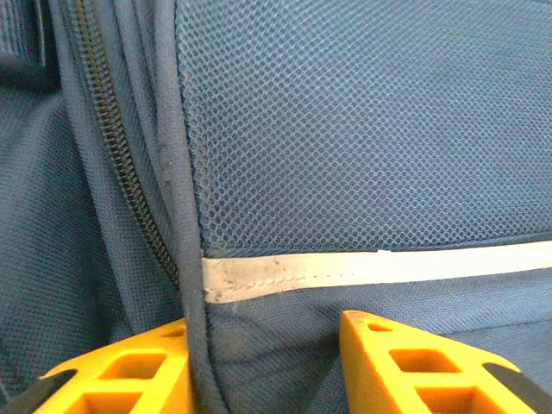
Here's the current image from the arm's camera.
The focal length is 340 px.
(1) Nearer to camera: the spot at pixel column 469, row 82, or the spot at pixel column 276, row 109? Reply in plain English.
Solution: Depth-wise, of the spot at pixel column 469, row 82 and the spot at pixel column 276, row 109, the nearer is the spot at pixel column 276, row 109.
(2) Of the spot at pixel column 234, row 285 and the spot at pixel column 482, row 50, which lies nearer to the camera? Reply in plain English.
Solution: Of the spot at pixel column 234, row 285 and the spot at pixel column 482, row 50, the lower depth value goes to the spot at pixel column 234, row 285.
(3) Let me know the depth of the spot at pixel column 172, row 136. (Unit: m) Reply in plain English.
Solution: The z-distance from the camera to the spot at pixel column 172, row 136 is 0.07 m.
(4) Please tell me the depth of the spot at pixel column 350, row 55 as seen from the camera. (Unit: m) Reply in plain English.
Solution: Seen from the camera, the spot at pixel column 350, row 55 lies at a depth of 0.10 m.
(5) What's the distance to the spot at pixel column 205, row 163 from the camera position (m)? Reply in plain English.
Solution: The spot at pixel column 205, row 163 has a depth from the camera of 0.08 m.
